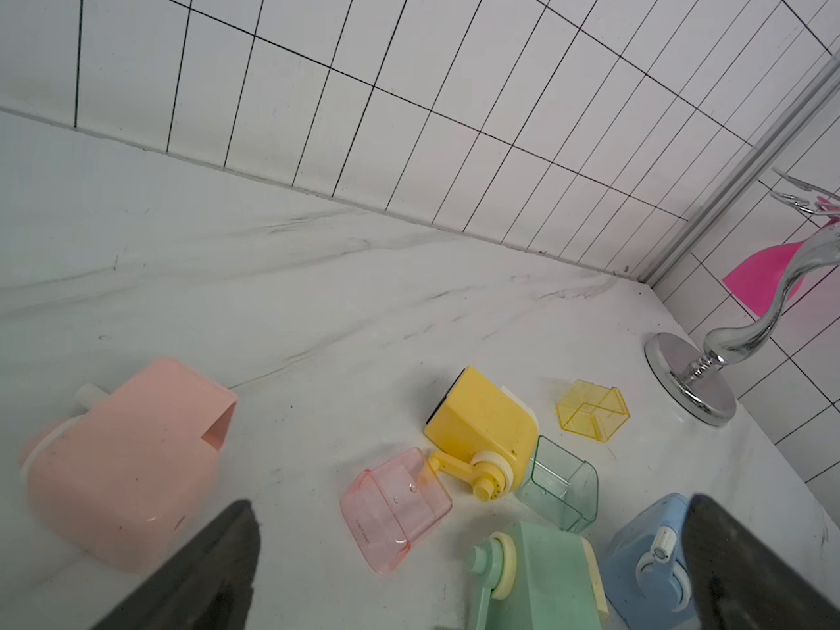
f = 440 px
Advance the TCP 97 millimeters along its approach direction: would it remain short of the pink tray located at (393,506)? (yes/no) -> yes
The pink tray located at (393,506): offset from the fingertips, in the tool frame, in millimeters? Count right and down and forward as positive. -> (-38, 167, 124)
